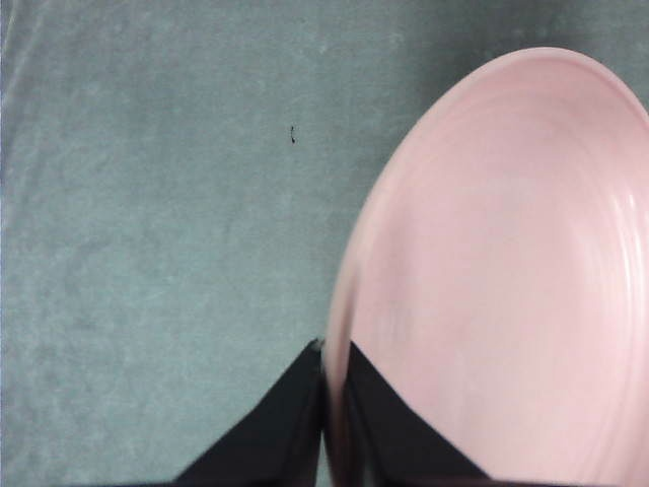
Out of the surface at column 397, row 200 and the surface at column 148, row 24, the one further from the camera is the surface at column 148, row 24.
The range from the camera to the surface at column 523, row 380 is 15.6 cm.
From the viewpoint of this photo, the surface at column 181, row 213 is 43.3 cm away.
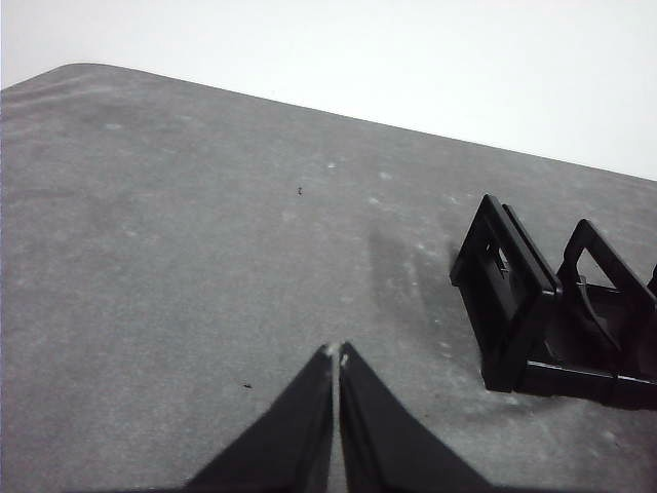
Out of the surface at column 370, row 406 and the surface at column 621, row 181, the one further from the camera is the surface at column 621, row 181.
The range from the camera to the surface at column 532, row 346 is 27.4 cm.
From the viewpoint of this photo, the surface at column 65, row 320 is 26.9 cm away.
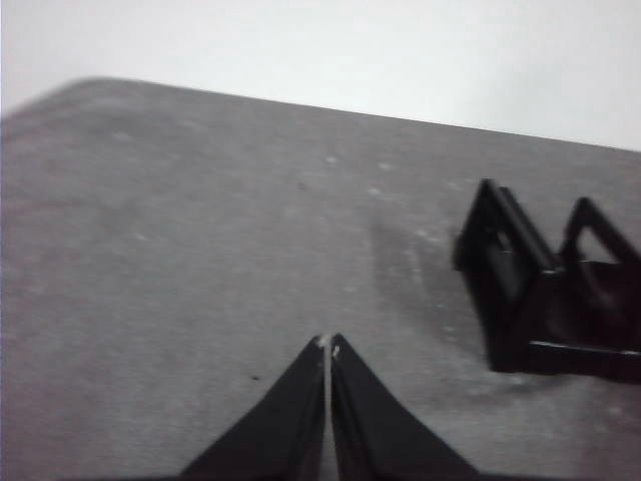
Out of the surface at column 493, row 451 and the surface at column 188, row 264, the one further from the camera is the surface at column 188, row 264.
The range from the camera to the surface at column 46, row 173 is 41.8 cm.
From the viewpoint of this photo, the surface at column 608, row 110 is 68.5 cm away.
